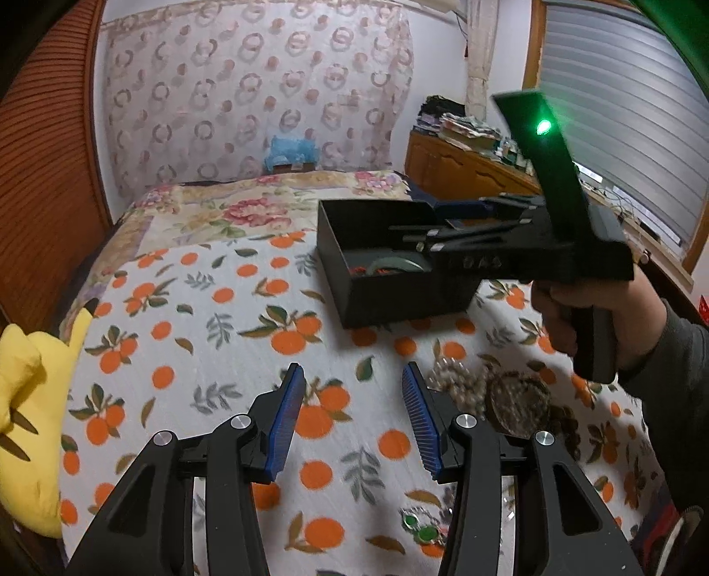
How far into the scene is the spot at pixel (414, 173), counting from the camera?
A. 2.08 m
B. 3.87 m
A. 2.08 m
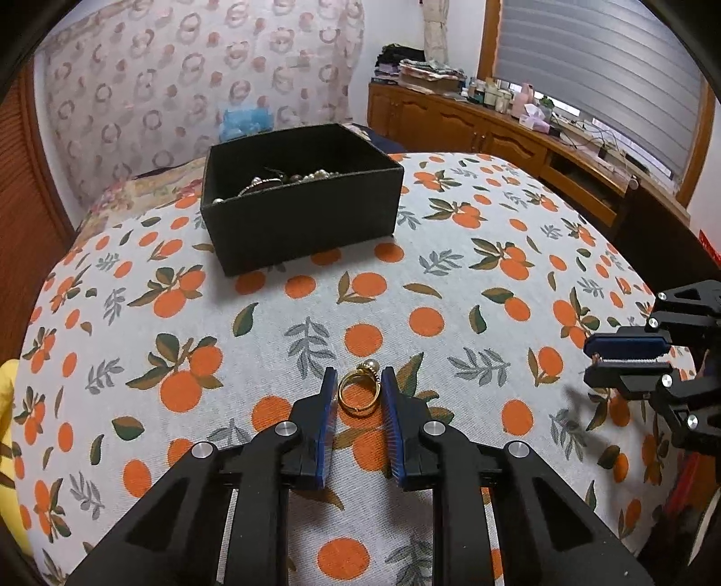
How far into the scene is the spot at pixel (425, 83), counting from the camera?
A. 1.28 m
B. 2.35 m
A. 1.28 m
